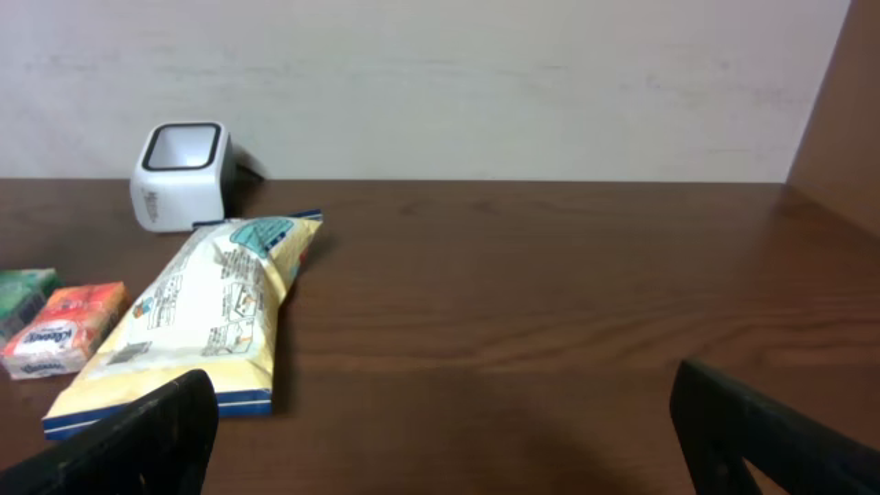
Using column numbers that increase to the right, is the column of the green packet at (x=29, y=286) the bigger number compared with the white printed packet at (x=200, y=322)?
No.
If the arm must stay on the far side of the green packet at (x=29, y=286) from the white printed packet at (x=200, y=322), which side of the green packet at (x=29, y=286) should it be on, left or right?
Left.
